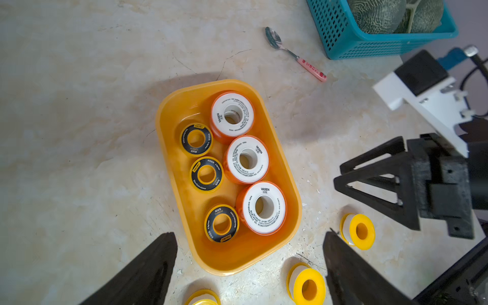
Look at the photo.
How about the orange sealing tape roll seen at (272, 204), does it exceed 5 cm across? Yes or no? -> Yes.
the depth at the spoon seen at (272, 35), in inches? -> Depth: 14.9 in.
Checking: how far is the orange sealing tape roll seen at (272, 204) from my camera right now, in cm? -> 26.0 cm.
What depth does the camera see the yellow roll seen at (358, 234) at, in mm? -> About 327 mm from the camera.
